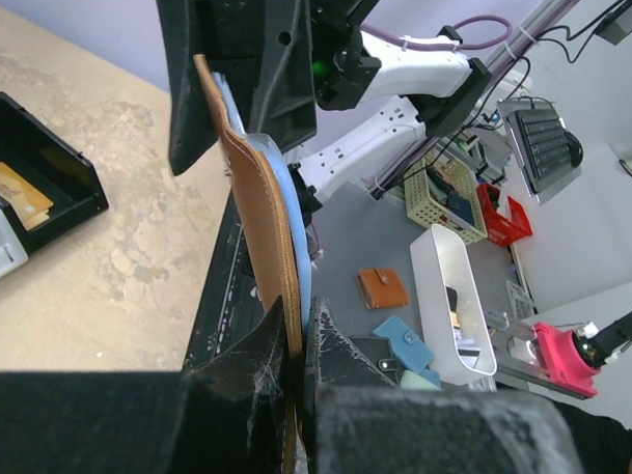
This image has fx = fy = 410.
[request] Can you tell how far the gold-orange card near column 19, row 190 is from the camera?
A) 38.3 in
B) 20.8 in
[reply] B
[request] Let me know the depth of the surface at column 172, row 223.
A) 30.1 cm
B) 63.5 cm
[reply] B
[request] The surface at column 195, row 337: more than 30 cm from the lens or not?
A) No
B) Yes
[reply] B
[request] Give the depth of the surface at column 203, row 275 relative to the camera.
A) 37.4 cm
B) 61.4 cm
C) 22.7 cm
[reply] B
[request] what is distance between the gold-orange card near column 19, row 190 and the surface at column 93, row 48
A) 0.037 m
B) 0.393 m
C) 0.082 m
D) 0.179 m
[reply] B
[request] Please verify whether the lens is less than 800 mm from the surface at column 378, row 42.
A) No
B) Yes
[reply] B
